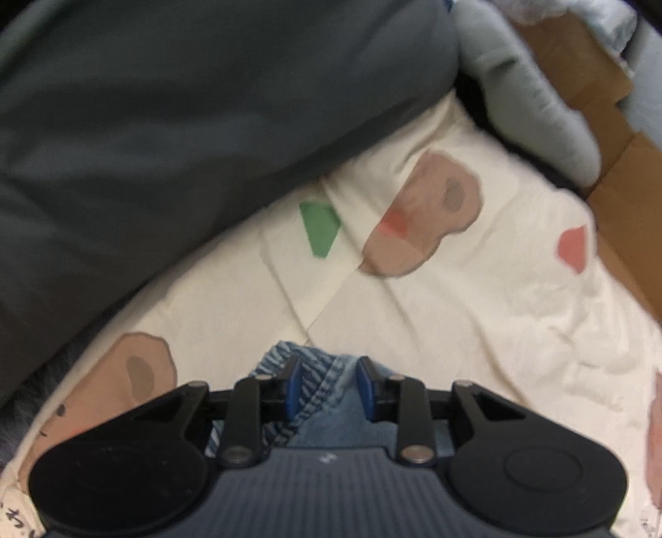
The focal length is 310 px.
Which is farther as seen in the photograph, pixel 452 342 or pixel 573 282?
pixel 573 282

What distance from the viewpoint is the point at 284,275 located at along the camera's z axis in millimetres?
224

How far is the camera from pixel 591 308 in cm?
26.1

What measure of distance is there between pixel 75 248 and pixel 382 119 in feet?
0.773

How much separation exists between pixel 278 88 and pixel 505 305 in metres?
0.227

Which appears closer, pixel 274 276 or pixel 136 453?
pixel 136 453

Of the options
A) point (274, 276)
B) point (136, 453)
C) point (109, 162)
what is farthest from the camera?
point (274, 276)

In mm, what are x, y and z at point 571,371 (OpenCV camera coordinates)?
(213, 77, 202)

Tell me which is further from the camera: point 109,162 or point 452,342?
point 452,342

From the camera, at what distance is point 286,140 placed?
178 mm

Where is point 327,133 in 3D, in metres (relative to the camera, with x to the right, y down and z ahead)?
(-0.004, -0.106, 0.192)

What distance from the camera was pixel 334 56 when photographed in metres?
0.154

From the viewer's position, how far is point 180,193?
0.519 feet

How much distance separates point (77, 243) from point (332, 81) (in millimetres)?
185

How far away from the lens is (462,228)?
233 mm

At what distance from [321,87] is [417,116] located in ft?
0.395

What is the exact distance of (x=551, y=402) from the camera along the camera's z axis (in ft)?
0.613

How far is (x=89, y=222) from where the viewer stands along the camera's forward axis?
124mm

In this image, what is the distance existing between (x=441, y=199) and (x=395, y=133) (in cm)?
7.0

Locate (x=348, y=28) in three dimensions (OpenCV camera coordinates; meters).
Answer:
(0.010, -0.169, 0.147)

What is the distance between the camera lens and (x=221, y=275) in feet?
0.727

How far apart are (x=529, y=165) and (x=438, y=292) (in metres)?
0.206

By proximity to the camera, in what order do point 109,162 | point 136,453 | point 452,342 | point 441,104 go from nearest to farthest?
point 136,453 < point 109,162 < point 452,342 < point 441,104
